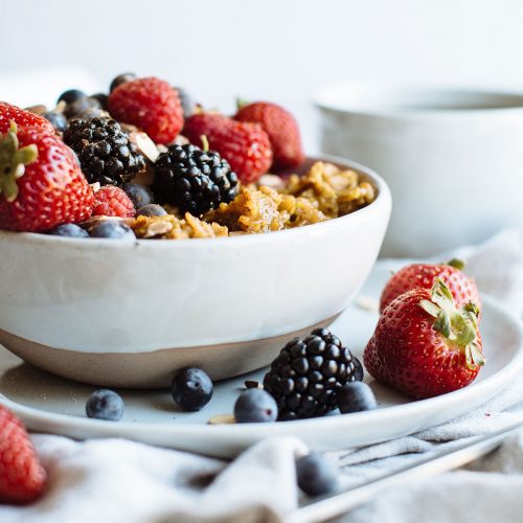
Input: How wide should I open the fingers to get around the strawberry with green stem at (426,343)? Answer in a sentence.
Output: The width of the strawberry with green stem at (426,343) is 3.5 centimetres.
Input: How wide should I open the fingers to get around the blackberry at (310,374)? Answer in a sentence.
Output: The width of the blackberry at (310,374) is 2.4 centimetres.
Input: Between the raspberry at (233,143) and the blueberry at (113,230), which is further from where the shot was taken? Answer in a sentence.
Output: Checking the blueberry at (113,230) against the raspberry at (233,143), the farther from the camera turns out to be the raspberry.
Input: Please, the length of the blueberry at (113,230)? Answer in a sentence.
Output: The estimate for the length of the blueberry at (113,230) is 1.3 centimetres.
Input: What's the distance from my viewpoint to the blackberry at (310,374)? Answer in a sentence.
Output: Looking through the camera, the blackberry at (310,374) is about 41.2 centimetres away.
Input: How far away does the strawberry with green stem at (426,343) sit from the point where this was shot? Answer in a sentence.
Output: The strawberry with green stem at (426,343) appears at a camera distance of 42.8 centimetres.
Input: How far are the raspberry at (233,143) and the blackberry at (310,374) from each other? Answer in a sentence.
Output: The 3D distance between the raspberry at (233,143) and the blackberry at (310,374) comes to 10.9 centimetres.
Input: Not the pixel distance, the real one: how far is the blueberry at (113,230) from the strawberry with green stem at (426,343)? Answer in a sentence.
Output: Measured point to point, the blueberry at (113,230) and the strawberry with green stem at (426,343) are 10.9 centimetres apart.
